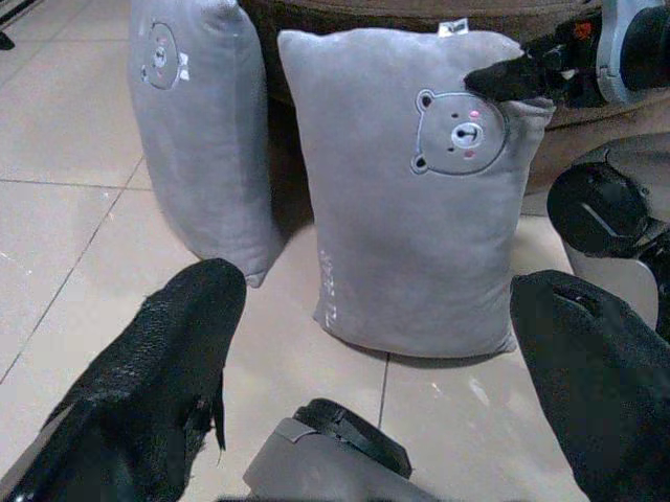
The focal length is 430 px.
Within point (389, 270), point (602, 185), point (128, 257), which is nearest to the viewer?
point (602, 185)

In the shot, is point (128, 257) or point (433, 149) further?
point (128, 257)

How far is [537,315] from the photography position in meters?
0.089

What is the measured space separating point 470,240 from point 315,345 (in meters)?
0.302

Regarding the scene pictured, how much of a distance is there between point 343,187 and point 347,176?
0.014 metres

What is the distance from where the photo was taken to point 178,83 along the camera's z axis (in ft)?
1.610

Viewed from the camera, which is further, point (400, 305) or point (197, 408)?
point (400, 305)

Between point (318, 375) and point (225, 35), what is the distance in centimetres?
44.4

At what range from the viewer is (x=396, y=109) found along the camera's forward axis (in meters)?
0.392

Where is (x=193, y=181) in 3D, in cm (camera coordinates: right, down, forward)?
(-20.2, -9.6, 57.4)

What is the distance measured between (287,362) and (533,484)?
34.6cm

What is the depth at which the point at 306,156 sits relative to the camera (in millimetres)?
489

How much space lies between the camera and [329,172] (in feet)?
1.510

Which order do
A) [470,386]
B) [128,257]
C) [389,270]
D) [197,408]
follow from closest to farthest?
[197,408] < [389,270] < [470,386] < [128,257]

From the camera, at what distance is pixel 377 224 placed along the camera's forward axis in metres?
0.446

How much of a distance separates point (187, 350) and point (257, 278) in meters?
0.626

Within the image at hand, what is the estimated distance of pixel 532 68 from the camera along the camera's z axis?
316mm

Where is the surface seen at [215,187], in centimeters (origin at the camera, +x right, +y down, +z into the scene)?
(-17.2, -8.7, 57.5)

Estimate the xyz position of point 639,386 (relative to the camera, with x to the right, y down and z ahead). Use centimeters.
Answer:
(4.5, 2.0, 6.4)

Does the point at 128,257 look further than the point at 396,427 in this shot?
Yes

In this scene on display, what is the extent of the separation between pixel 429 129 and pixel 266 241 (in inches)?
14.08

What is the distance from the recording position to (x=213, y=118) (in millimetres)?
510

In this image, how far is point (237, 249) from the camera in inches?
25.48
